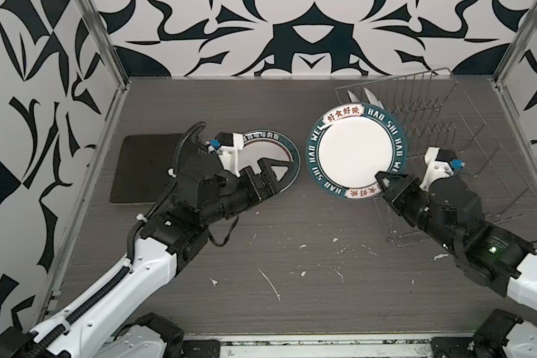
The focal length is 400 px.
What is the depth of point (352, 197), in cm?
76.6
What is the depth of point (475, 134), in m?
1.014
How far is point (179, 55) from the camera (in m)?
1.228
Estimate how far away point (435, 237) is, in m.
0.633
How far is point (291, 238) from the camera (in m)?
0.914
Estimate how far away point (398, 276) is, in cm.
86.1
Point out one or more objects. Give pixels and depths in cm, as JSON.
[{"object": "dark square plate", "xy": [131, 150], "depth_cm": 104.9}]
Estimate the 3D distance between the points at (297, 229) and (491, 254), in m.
0.467
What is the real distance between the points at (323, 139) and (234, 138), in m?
0.192
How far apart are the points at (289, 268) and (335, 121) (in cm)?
33.7
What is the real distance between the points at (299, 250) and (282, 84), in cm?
55.8
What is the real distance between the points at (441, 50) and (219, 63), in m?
0.688
